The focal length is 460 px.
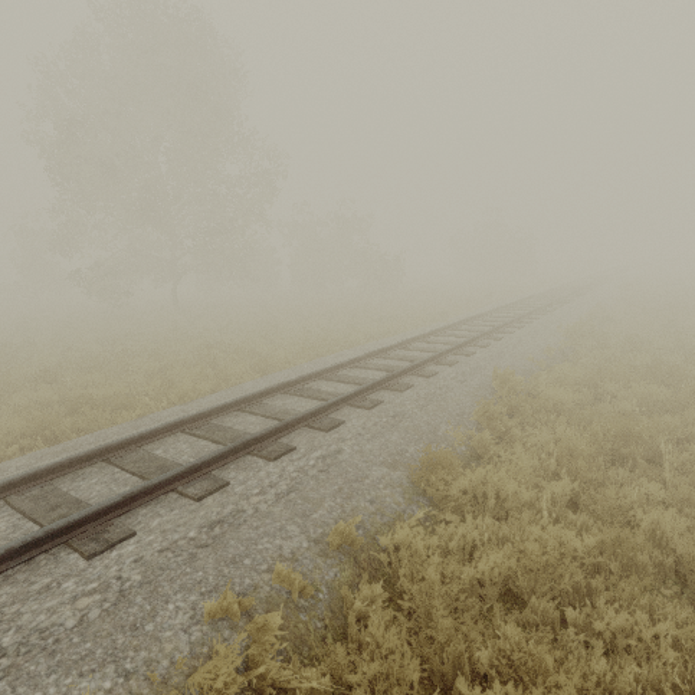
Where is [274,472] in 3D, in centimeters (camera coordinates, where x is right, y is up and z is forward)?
(-95, -160, 584)

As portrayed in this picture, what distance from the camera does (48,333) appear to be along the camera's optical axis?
2096 centimetres

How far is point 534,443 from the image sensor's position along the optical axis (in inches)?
296

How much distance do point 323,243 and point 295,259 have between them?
3.77 meters

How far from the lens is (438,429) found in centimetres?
758

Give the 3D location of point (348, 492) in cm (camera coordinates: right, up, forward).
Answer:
(0, -177, 561)

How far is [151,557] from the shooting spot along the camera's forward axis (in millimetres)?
4262

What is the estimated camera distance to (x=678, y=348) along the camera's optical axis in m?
14.0

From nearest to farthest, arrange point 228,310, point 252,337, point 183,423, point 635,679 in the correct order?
1. point 635,679
2. point 183,423
3. point 252,337
4. point 228,310

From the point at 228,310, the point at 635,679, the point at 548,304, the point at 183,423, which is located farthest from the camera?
the point at 228,310

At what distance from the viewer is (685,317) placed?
18480mm

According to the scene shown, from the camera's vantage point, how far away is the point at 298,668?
345 centimetres

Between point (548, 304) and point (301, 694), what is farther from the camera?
point (548, 304)

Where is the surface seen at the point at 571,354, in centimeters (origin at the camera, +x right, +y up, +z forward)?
(633, -21, 1336)

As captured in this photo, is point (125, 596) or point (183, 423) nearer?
point (125, 596)

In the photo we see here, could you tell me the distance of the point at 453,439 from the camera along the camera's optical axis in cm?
744

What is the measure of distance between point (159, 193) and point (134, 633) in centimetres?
2471

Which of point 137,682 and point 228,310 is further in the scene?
point 228,310

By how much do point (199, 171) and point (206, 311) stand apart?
758 cm

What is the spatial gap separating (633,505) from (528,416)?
3013mm

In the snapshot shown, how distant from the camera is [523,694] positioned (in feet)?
11.0

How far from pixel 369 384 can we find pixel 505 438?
8.48 feet
